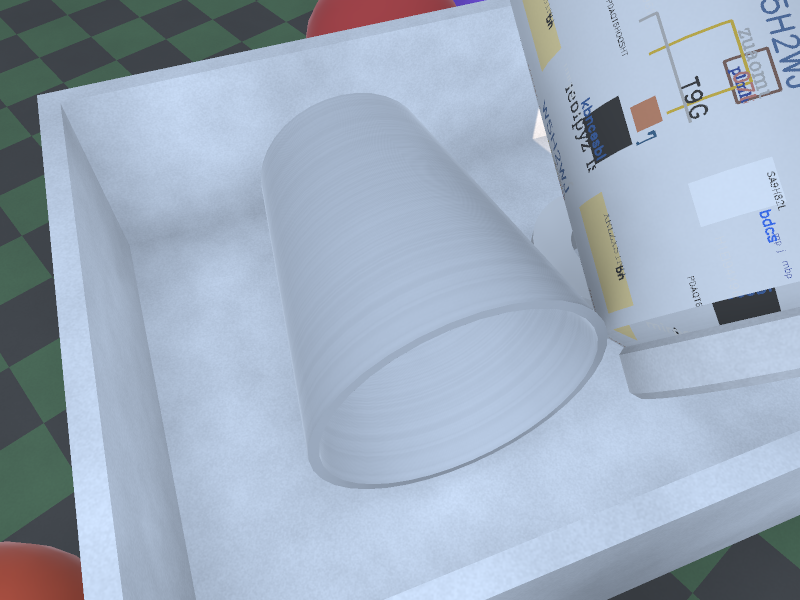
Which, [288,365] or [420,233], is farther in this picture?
[288,365]

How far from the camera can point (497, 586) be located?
13.3cm

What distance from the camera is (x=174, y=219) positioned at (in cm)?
28.2

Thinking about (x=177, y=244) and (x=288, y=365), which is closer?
(x=288, y=365)

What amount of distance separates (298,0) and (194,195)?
19.1 cm

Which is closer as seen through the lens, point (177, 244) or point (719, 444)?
point (719, 444)

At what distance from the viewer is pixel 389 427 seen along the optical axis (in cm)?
22.3

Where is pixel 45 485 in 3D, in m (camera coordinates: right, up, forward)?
(-0.118, -0.062, 0.223)

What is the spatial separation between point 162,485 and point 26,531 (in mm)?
53

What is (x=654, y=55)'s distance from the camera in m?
0.16

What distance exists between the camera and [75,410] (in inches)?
6.16

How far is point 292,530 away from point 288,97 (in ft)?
0.51

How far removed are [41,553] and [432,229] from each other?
0.12 metres

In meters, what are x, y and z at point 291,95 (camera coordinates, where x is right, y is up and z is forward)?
(-0.041, 0.078, 0.257)

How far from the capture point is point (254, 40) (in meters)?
0.38

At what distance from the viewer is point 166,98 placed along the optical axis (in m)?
0.24

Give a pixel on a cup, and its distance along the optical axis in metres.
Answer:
[401, 283], 0.162 metres

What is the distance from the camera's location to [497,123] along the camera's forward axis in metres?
0.31
